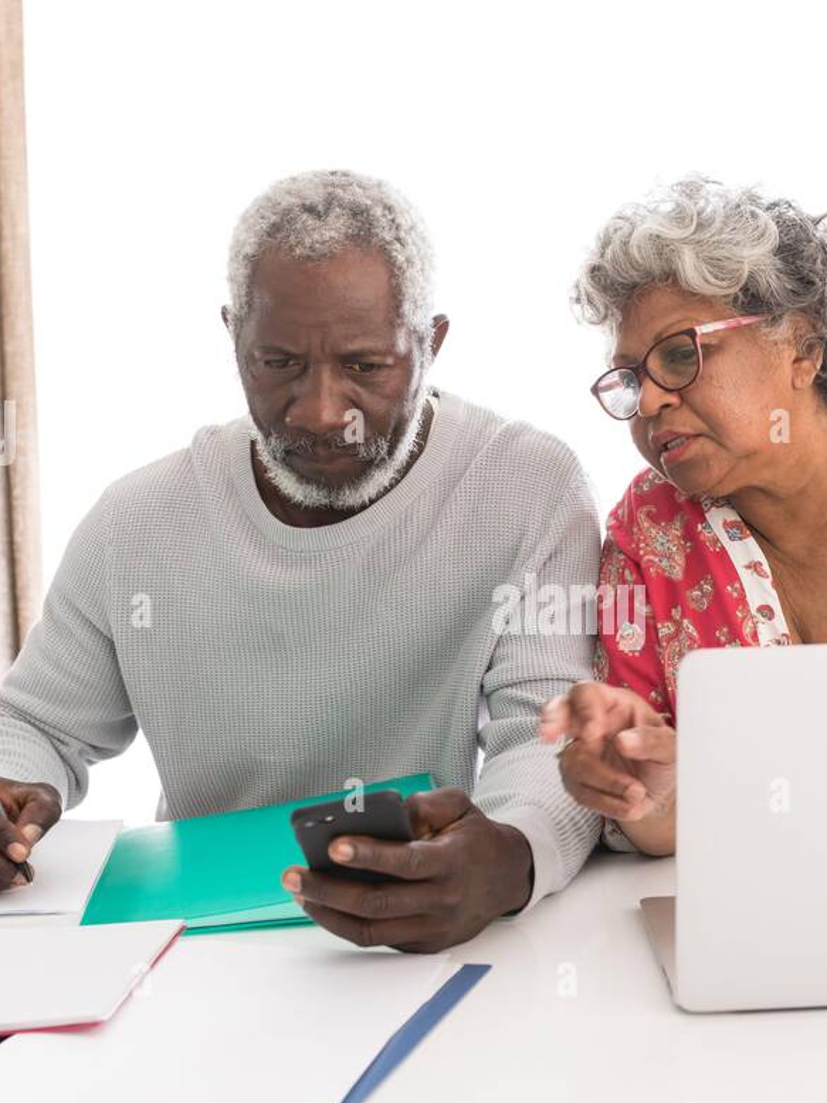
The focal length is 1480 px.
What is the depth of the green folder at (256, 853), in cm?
137.6
